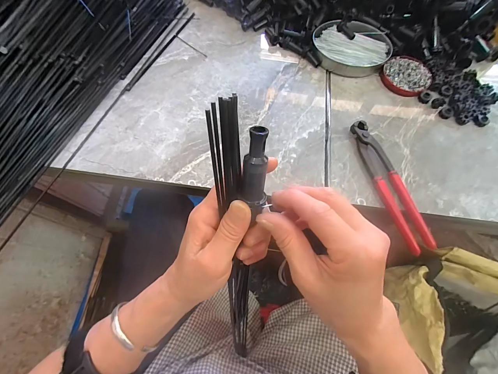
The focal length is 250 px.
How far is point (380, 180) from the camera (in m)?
0.35
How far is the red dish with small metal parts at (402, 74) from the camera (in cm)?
43.9
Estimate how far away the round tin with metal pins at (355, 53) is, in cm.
44.9
